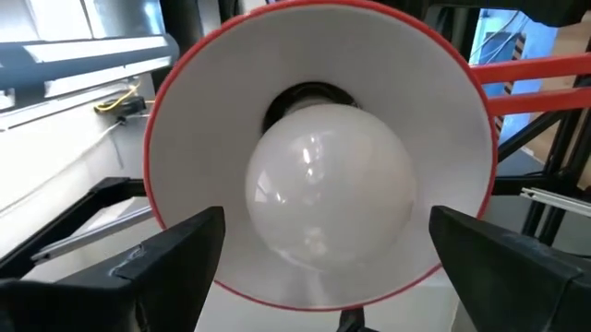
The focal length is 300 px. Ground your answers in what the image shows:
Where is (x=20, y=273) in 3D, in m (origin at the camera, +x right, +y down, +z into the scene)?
(-0.449, 0.171, 0.474)

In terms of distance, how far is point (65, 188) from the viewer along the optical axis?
2.10 meters

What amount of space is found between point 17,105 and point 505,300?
150.8cm

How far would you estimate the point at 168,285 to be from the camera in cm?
7.1

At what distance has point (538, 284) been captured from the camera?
63mm

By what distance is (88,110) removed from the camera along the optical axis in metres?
2.36

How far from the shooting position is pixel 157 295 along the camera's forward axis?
0.217 ft

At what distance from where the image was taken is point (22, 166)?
1.86m

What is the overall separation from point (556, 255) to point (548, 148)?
0.80m

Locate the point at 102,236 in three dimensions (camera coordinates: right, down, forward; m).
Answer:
(-0.373, 0.132, 0.556)

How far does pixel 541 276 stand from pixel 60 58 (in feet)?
5.28

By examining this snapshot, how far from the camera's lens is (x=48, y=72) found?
45.39 inches

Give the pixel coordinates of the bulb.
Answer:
(330,184)

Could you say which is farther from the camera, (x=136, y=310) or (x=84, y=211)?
(x=84, y=211)

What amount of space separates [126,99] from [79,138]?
49.5 centimetres

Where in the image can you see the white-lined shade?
(231, 92)

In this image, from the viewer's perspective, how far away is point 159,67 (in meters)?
1.98

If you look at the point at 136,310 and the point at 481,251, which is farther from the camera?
the point at 481,251

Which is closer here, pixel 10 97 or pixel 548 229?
pixel 548 229
